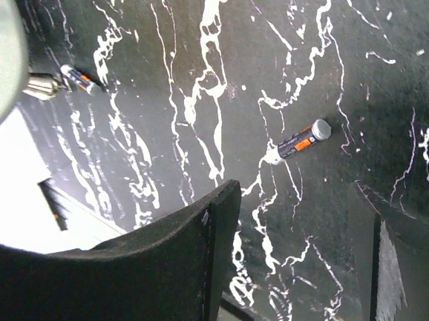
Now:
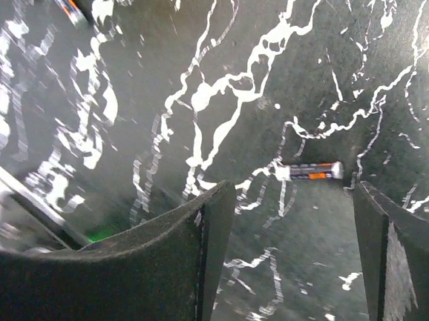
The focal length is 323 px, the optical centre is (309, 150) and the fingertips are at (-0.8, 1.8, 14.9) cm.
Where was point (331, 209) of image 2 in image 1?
[340, 176]
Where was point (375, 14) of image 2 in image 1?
out of view
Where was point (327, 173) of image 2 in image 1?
[310, 137]
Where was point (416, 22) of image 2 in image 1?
out of view
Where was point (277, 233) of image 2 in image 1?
[307, 220]
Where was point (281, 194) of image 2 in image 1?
[290, 177]
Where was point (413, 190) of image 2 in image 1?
[415, 118]
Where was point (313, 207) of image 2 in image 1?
[324, 181]
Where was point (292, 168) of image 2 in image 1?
[279, 146]
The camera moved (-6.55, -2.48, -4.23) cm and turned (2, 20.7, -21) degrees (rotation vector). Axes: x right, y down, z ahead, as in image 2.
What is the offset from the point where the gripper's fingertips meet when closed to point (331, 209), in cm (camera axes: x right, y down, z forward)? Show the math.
Same point in image 1: (340, 176)
Lens distortion: small
Corrected for the turn = (340, 176) rotated by (-2, -20.7, 21) degrees = (209, 176)
Disparity in x = 209 - 331 = -122 px
Pixels from centre = 209 - 309 = -100 px
Depth = (focal length × move right - pixels from centre × move ahead) / disparity = (323 × (-6.55) - (-100) × (-4.23)) / (-122) = (-2115.65 - 423) / (-122) = -2538.65 / (-122) = 20.8 cm
Right of the camera = (x - centre x) × depth / focal length = (331 - 309) × 20.8 / 323 = 1.4 cm
Down from the camera = (y - centre y) × depth / focal length = (209 - 150) × 20.8 / 323 = 3.8 cm
From the fingertips = (right, down, depth) - fingertips = (1.4, 3.8, 20.8) - (-0.8, 1.8, 14.9) = (2.2, 2.0, 5.9) cm
If I closed now, would that point be between the fingertips? no
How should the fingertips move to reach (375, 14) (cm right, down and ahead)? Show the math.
Same point in image 1: out of view, so can't triangulate
Estimated depth ≈ 17.6 cm
Right of the camera = (x - centre x) × depth / focal length = (375 - 309) × 17.6 / 323 = 3.6 cm
Down from the camera = (y - centre y) × depth / focal length = (14 - 150) × 17.6 / 323 = -7.4 cm
From the fingertips = (right, down, depth) - fingertips = (3.6, -7.4, 17.6) - (-0.8, 1.8, 14.9) = (4.4, -9.2, 2.7) cm
If I closed now, would that point be between the fingertips? no
